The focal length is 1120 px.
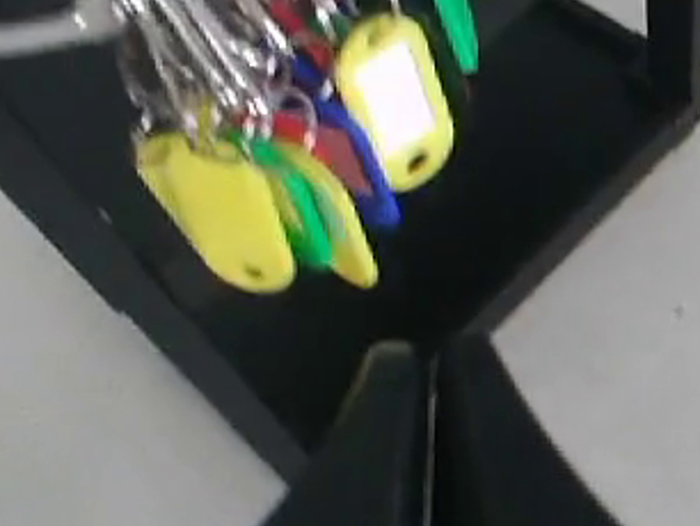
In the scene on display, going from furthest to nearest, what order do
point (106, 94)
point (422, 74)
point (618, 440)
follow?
point (618, 440) > point (106, 94) > point (422, 74)

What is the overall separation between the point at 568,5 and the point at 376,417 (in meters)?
0.41

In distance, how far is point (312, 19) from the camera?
0.773 ft

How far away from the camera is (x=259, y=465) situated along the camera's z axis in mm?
431

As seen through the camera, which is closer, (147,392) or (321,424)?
(321,424)

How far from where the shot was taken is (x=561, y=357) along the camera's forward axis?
42.2cm

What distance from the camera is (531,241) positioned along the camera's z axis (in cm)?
43.1

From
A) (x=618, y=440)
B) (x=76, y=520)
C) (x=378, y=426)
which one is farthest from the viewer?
(x=76, y=520)

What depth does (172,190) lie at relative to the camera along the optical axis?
244mm

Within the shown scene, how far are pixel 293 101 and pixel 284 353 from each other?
20.8cm

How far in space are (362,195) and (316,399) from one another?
0.592ft

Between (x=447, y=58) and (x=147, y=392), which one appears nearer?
(x=447, y=58)

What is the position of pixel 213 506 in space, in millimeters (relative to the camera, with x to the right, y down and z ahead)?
(-48, 87, 429)

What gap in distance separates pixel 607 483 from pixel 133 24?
10.06 inches

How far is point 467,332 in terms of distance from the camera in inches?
16.67

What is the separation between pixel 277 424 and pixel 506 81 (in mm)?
195

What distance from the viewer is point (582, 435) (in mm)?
407

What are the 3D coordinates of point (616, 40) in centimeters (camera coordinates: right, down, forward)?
(11.2, -9.3, 46.1)

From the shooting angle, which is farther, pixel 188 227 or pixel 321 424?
pixel 321 424

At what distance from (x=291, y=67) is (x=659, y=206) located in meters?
0.25

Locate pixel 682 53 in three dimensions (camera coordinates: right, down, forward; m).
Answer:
(0.126, -0.079, 0.413)

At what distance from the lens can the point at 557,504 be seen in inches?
3.36

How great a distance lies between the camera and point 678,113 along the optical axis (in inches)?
17.31
